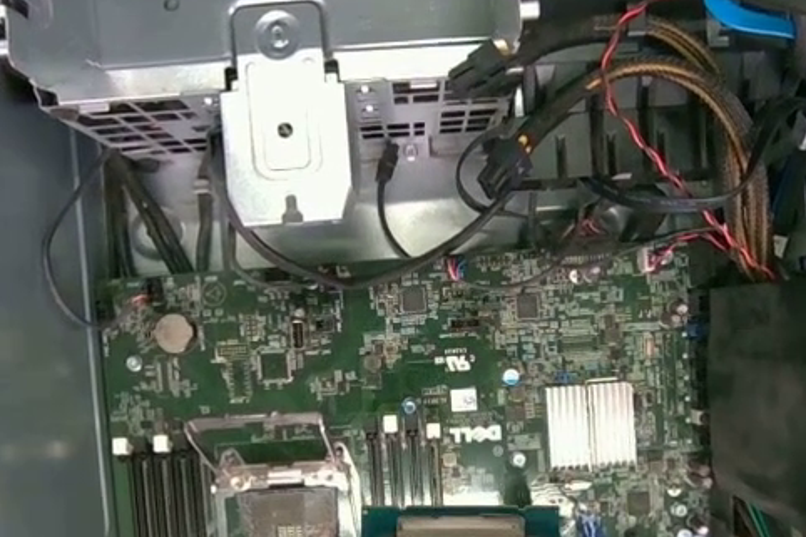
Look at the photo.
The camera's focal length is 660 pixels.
[INFO] the silver heatsink at (589, 415) width (real): 4.3 cm.
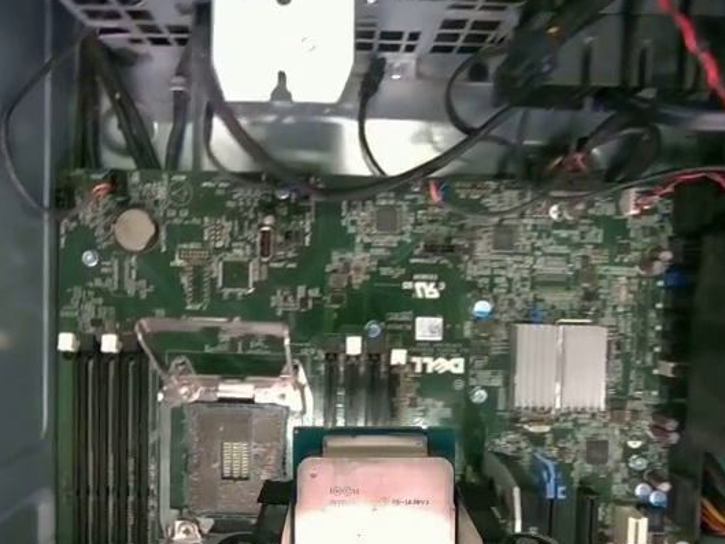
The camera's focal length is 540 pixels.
[INFO] the finned silver heatsink at (559, 359) width (real): 4.4 cm.
